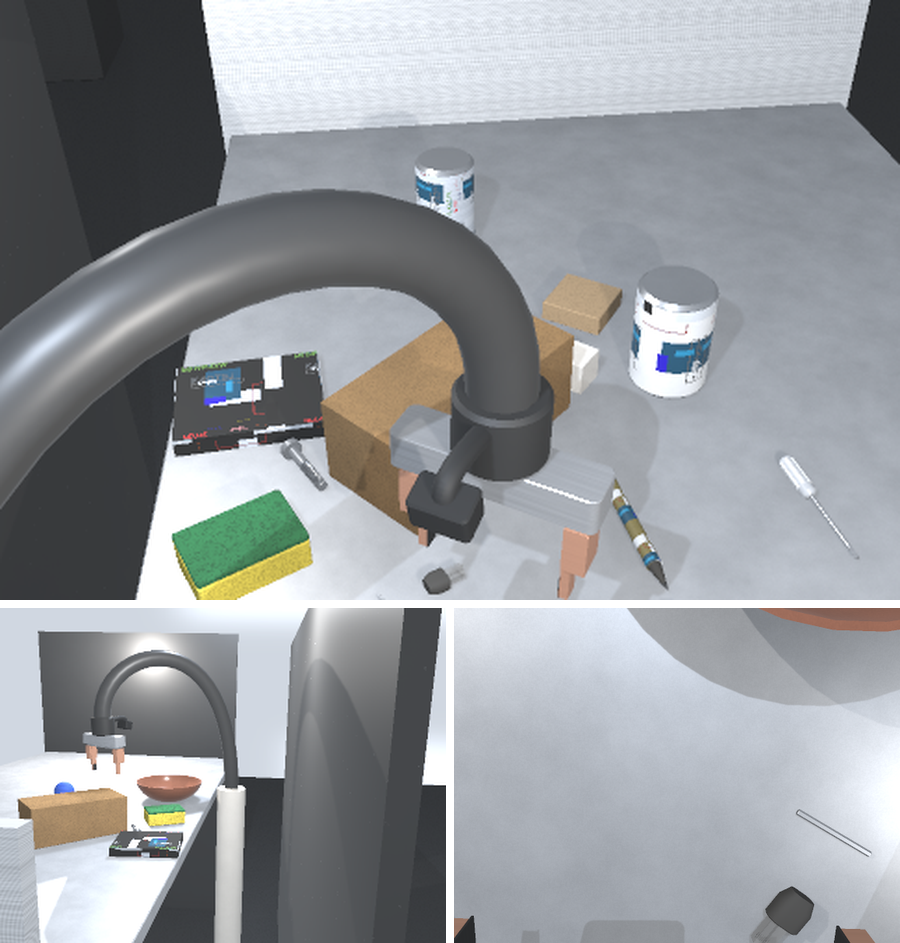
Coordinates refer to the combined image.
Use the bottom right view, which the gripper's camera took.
the spot at (x=644, y=743) z distance from camera (centimetres): 21
the plug at (x=782, y=919) z distance from camera (centimetres): 22
the spot at (x=547, y=834) z distance from camera (centimetres): 22
the spot at (x=691, y=657) z distance from camera (centimetres): 21
the spot at (x=799, y=839) z distance from camera (centimetres): 22
